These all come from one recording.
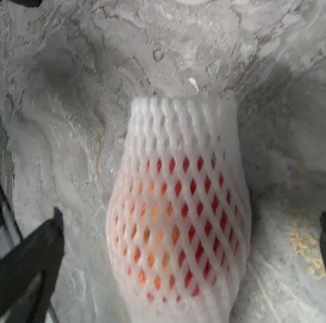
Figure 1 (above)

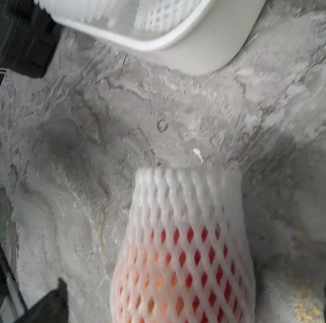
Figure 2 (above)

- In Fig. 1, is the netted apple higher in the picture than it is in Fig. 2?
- Yes
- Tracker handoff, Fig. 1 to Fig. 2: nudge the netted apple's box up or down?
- Down
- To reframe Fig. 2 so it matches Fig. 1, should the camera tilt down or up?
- Down
